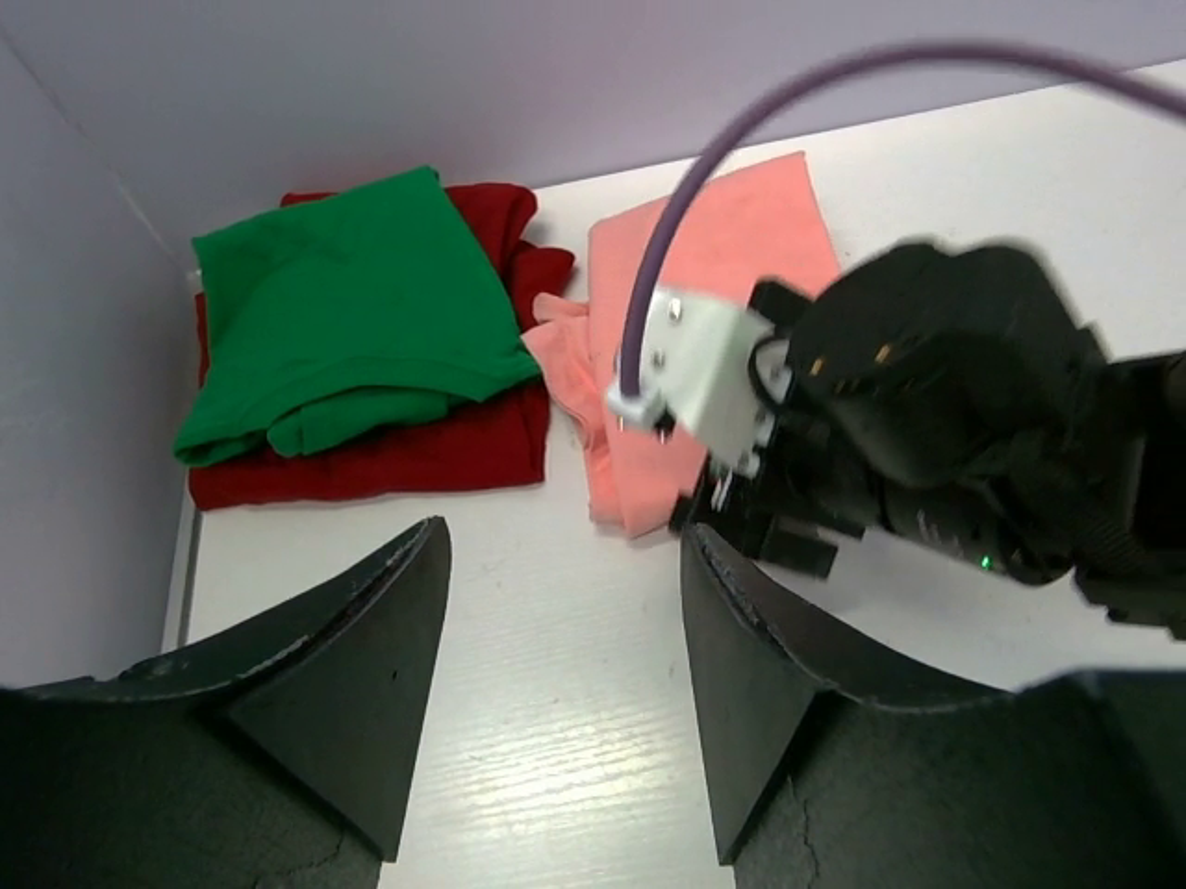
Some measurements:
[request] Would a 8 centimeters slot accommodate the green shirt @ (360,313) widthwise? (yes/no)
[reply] no
